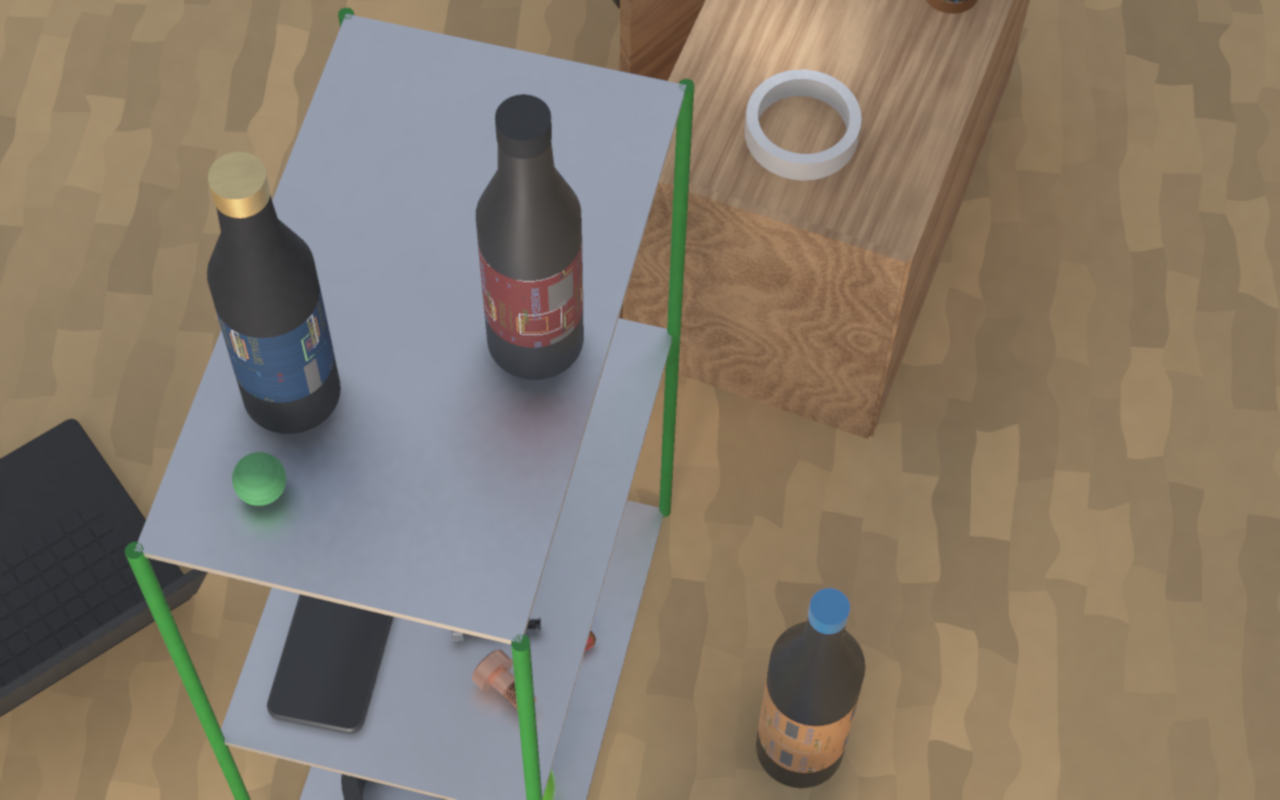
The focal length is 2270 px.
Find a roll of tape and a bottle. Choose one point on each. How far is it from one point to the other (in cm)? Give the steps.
Roll of tape: pixel (807, 88), depth ≈ 189.5 cm
Bottle: pixel (810, 695), depth ≈ 176.1 cm
Gap across the image ≈ 49.0 cm
Depth gap = 189.5 − 176.1 = 13.4 cm
Straight-line distance = √(gap across the image² + depth gap²) = √(49.0² + 13.4²) = 50.8 cm
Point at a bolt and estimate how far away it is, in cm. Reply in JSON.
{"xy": [496, 675], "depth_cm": 160.8}
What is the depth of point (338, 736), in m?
1.609
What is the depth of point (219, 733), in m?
1.588
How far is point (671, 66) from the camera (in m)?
2.239
